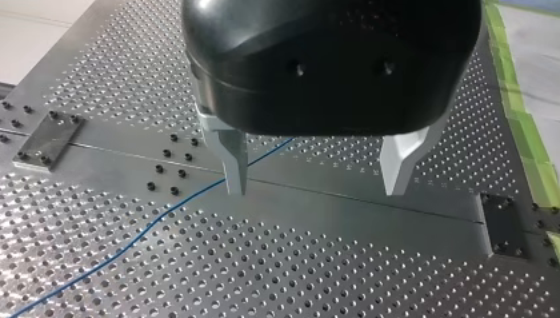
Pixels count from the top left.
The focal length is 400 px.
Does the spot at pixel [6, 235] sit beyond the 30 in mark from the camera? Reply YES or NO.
NO.
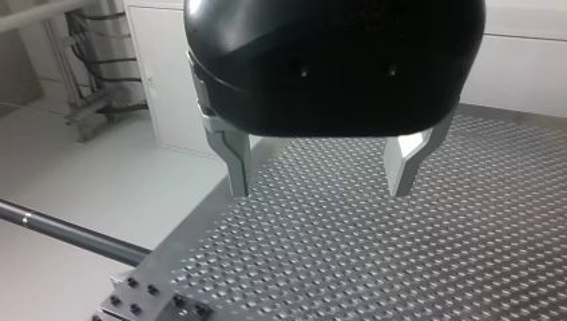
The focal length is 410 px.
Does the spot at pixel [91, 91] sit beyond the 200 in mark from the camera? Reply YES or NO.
NO.
